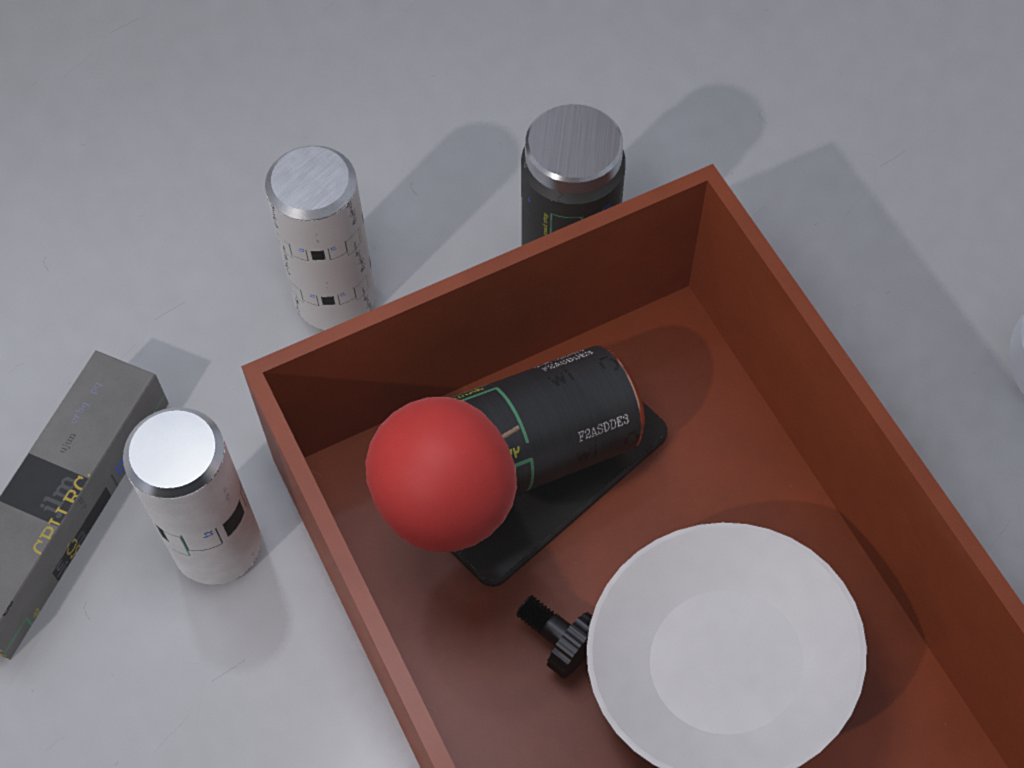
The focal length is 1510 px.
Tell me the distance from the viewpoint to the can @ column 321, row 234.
34.6 inches
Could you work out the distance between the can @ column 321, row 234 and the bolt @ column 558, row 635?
10.5 inches
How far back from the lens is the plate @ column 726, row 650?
33.1 inches
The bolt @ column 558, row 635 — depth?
33.5 inches
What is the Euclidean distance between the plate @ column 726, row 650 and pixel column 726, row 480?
4.8 inches
